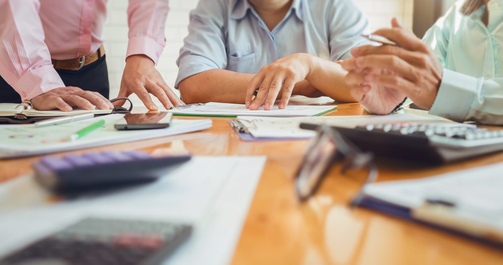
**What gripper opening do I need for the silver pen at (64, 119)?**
1.1 cm.

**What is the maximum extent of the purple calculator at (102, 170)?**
15.6 cm.

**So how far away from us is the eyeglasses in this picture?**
51.2 cm.

